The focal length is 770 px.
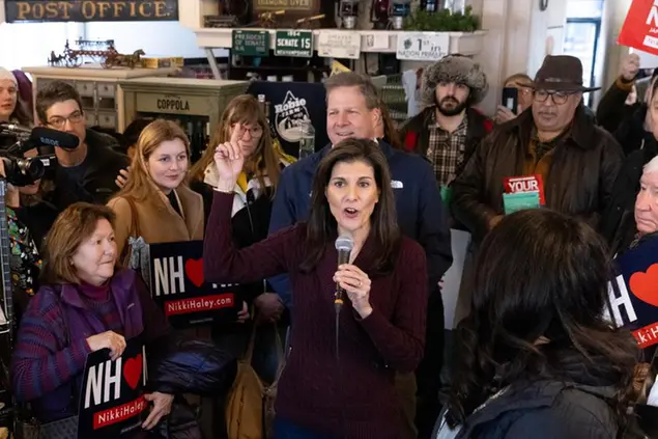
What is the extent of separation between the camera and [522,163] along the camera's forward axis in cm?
320

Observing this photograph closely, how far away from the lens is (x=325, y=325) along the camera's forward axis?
1.94m

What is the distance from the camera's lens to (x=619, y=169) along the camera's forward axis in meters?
3.01

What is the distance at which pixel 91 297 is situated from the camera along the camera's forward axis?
2.25 m

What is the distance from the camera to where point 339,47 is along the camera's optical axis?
530 cm

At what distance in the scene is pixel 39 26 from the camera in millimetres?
5973

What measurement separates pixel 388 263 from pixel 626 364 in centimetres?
75

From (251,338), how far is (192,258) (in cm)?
45

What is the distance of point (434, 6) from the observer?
5289 millimetres

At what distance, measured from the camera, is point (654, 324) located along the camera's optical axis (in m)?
2.10

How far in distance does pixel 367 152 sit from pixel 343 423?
0.70 meters

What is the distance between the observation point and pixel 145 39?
7.05 meters

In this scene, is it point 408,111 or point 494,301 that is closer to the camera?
point 494,301

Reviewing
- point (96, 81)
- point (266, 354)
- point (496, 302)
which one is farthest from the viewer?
point (96, 81)

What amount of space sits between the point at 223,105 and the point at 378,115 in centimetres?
175

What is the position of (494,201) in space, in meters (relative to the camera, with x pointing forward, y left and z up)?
(3.26, -0.70, 0.07)

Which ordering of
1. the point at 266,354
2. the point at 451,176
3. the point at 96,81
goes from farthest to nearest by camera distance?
the point at 96,81, the point at 451,176, the point at 266,354

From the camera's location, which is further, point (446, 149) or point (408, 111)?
point (408, 111)

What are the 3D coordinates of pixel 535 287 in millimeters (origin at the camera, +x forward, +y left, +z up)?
(1317, -353, -117)

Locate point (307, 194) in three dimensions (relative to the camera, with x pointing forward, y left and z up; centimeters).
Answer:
(251, 7, 8)

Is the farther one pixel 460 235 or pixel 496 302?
pixel 460 235

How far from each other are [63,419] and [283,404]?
64 centimetres

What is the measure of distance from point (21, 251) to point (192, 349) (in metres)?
0.59
